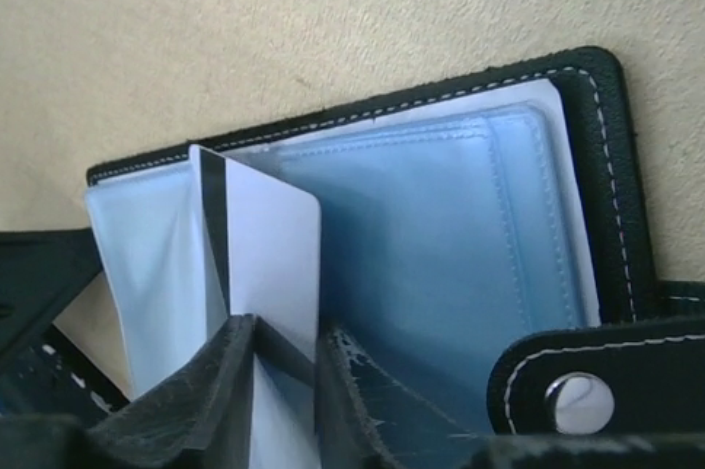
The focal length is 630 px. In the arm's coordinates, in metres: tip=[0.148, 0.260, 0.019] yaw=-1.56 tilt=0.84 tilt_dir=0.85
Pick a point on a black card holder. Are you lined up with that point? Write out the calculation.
Black card holder: pixel (670, 351)
Spot straight below the gripper: (322, 314)
Error right in the image ≈ 0.077 m
Error up in the image ≈ 0.025 m (as if seen from straight overhead; perspective puts the point's pixel below the landing spot)
Image right, in the arm's axes = (cos(yaw), sin(yaw)) = (cos(-1.56), sin(-1.56)) = (0.011, -1.000)
Image up, in the arm's axes = (-sin(yaw), cos(yaw)) = (1.000, 0.011)
Move = error right · image right + error up · image up = 0.077 · (0.011, -1.000) + 0.025 · (1.000, 0.011) = (0.026, -0.077) m
Target = tip + move = (0.148, 0.260) + (0.026, -0.077) = (0.174, 0.183) m
Distance to move = √(0.026² + (-0.077)²) = 0.081 m
Lined up (within 0.02 m)? 0.081 ≥ 0.02, so no
